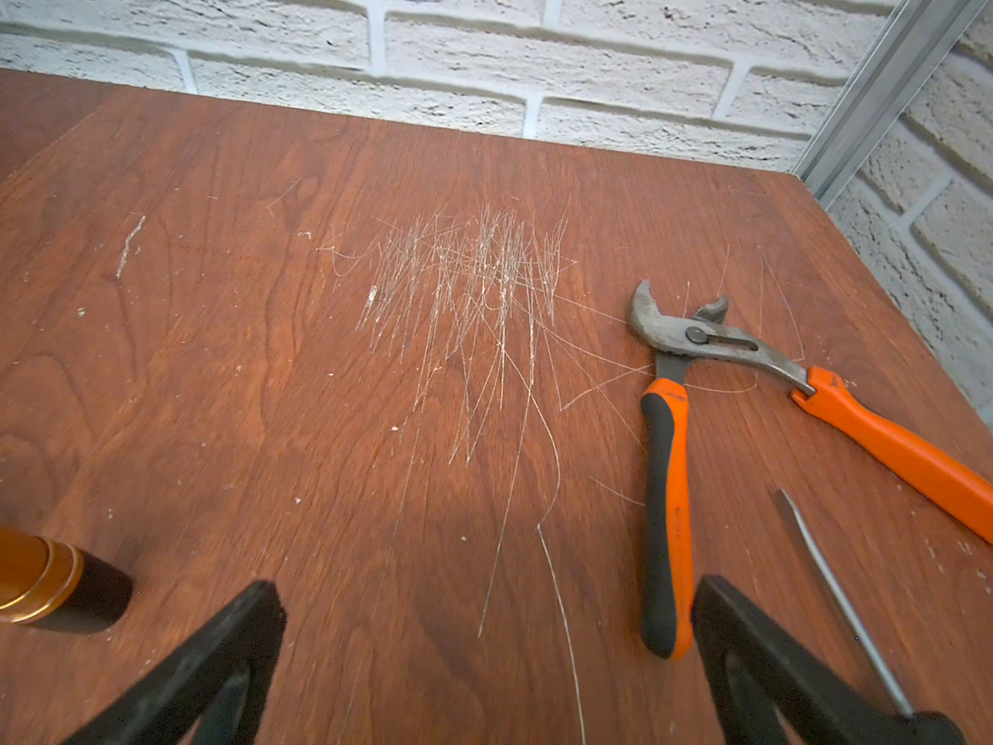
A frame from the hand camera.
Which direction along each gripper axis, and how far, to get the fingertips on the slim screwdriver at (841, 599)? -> Go 0.134 meters right, 0.059 meters down and 0.046 meters forward.
